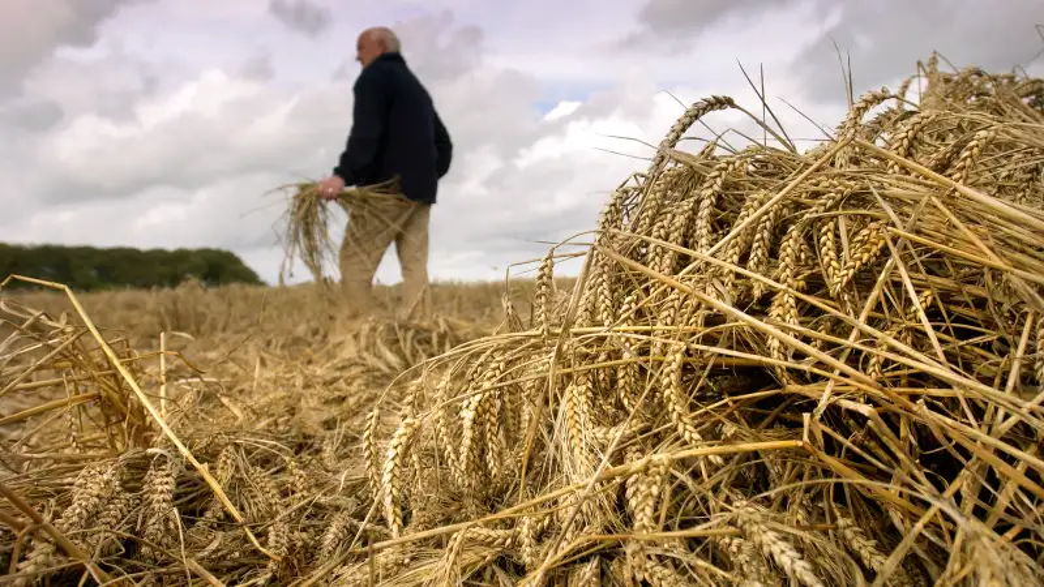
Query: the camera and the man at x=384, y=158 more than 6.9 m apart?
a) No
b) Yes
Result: a
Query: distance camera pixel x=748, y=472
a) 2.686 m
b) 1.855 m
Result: b
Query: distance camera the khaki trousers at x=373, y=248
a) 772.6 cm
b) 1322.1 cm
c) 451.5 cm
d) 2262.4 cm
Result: c
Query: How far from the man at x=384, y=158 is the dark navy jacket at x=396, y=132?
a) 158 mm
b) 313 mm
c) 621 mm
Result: a
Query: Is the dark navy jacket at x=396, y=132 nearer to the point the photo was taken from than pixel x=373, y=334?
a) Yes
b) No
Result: b
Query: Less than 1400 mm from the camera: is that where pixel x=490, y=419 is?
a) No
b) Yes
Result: a
